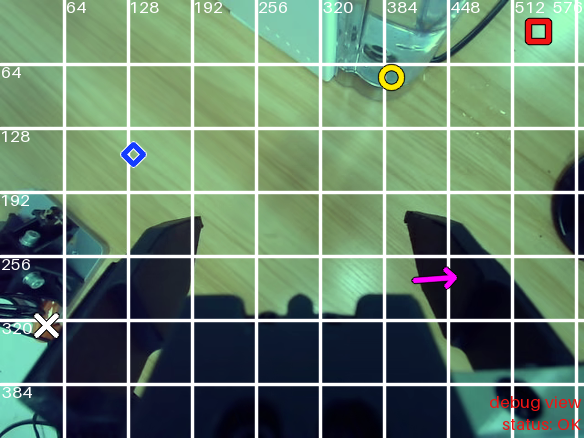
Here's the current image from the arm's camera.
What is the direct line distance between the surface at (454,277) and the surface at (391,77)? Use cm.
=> 20.2 centimetres.
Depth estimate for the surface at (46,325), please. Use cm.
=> 28.2 centimetres.
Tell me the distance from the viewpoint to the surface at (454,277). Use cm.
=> 8.6 centimetres.
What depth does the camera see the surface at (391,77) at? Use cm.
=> 22.6 centimetres.
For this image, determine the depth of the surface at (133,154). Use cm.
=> 28.5 centimetres.
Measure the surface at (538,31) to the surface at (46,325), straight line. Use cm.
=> 57.7 centimetres.
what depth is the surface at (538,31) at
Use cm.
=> 24.5 centimetres.
